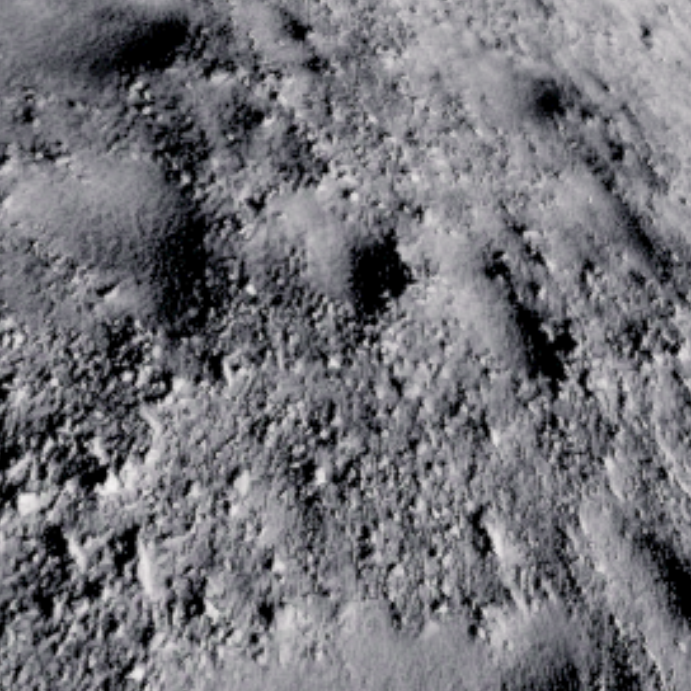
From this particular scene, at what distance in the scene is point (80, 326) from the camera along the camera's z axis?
3147mm

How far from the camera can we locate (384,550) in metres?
3.34

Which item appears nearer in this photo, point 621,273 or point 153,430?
point 153,430

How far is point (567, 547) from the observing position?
3915 millimetres

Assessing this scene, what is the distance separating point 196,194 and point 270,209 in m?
0.43

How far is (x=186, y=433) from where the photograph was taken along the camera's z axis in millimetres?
3137

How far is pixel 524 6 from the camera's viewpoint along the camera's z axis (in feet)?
28.6

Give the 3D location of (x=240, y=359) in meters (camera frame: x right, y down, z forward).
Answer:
(-0.47, 0.05, 3.51)

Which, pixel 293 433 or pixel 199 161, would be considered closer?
pixel 293 433

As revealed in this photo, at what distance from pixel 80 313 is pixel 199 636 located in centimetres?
131

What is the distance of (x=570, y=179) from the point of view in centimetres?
652

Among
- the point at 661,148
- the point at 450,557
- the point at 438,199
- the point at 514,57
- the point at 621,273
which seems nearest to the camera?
the point at 450,557

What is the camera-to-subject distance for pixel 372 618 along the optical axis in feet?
10.2

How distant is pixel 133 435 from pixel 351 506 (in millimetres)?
939

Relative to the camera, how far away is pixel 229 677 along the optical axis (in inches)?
106

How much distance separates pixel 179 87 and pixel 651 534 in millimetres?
3391

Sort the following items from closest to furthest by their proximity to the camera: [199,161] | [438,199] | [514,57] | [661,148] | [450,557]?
[450,557] → [199,161] → [438,199] → [514,57] → [661,148]

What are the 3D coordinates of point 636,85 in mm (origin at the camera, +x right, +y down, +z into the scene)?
(3154, -2915, 9258)

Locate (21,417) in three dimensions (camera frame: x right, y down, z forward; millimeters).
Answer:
(-1155, 253, 2788)

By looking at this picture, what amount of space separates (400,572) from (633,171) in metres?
5.24

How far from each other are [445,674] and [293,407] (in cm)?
115

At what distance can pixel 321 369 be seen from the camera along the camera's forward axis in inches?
147
